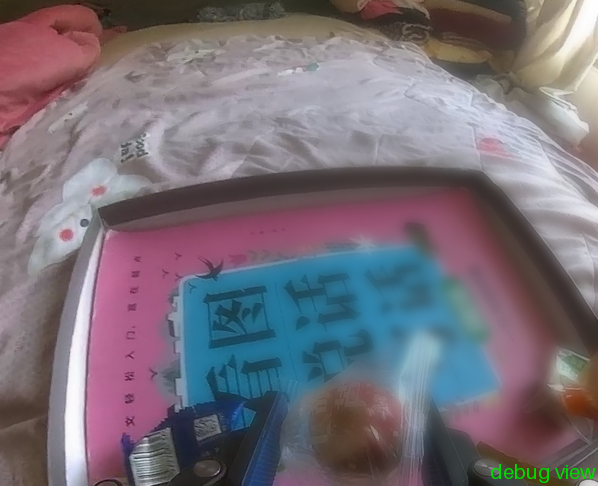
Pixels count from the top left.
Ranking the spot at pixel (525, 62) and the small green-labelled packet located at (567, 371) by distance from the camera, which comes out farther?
The spot at pixel (525, 62)

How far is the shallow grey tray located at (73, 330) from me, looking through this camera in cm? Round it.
16 cm

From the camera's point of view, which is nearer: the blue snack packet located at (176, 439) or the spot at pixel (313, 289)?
The blue snack packet located at (176, 439)

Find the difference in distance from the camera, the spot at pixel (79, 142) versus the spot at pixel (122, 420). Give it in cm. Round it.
22 cm

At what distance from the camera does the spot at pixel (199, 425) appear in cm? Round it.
12 cm

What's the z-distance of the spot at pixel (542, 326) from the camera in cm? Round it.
19 cm

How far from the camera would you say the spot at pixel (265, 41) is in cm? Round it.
73 cm

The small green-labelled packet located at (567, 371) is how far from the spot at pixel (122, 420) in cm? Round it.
24 cm

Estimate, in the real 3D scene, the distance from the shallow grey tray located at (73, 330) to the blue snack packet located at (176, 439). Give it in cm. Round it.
9 cm

